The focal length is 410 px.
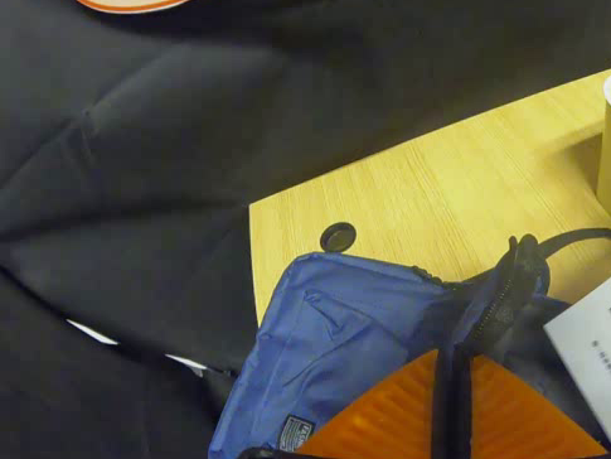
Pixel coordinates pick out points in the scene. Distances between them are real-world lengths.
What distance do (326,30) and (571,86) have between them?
459mm

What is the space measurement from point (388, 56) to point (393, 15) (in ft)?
0.23

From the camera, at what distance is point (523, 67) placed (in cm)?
49.9

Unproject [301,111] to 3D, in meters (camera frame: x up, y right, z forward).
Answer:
(0.183, -0.012, 0.542)

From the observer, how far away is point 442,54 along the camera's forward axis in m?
0.46

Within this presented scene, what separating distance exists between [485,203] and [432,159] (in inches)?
5.14

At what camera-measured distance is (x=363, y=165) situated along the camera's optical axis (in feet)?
2.19

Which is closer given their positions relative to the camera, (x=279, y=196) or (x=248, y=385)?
(x=248, y=385)

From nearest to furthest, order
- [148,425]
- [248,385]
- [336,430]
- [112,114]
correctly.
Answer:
[336,430] < [248,385] < [112,114] < [148,425]

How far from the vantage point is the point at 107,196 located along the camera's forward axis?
54.8 centimetres

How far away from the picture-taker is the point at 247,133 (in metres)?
0.56

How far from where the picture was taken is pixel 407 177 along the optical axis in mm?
612

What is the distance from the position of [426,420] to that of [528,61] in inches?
23.72

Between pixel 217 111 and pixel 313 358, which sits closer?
pixel 313 358

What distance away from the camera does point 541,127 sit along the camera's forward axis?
539 mm

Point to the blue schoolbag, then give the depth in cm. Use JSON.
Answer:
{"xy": [324, 343], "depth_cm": 38.6}

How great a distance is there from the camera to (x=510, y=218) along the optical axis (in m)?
0.49

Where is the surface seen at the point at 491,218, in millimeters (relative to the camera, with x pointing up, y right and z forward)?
(14, 254, 510)
